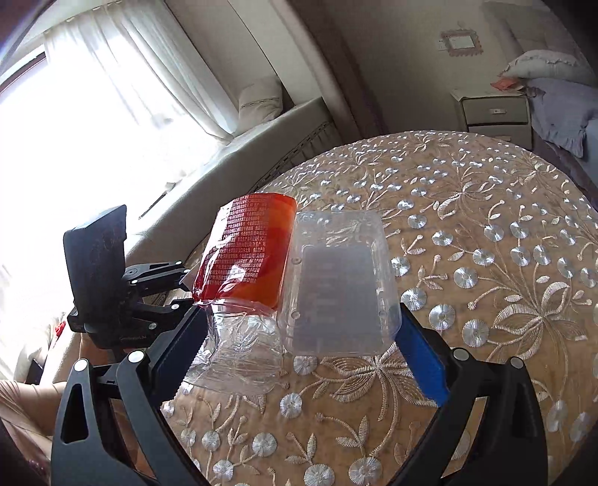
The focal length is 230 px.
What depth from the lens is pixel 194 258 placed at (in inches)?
19.39

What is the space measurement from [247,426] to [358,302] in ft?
0.575

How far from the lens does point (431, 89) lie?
3.573 feet

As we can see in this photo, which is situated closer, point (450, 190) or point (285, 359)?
point (285, 359)

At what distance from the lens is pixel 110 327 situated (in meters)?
0.128

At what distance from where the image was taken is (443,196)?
0.862 ft

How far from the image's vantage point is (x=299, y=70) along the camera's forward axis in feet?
3.489

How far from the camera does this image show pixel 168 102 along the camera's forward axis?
41.32 inches

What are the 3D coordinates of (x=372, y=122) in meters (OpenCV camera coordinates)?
(0.453, -0.756, 1.222)

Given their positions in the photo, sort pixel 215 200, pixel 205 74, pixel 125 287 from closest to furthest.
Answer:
pixel 125 287, pixel 215 200, pixel 205 74

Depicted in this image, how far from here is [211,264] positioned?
113 mm

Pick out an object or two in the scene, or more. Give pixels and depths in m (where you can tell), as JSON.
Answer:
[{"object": "red-orange snack wrapper", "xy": [246, 246], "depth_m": 0.110}, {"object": "padded window bench", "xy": [239, 157]}, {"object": "clear plastic tray", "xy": [336, 285]}, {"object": "embroidered floral cloth", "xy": [486, 224], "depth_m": 0.194}]

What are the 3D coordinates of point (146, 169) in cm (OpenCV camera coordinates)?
(-85.3, -42.0, 102.9)

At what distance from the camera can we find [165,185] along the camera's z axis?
1.105 meters

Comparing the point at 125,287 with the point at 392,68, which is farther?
the point at 392,68

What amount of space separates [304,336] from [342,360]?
0.375 ft

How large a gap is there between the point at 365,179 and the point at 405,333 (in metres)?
0.345

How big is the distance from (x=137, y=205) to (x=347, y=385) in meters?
1.288
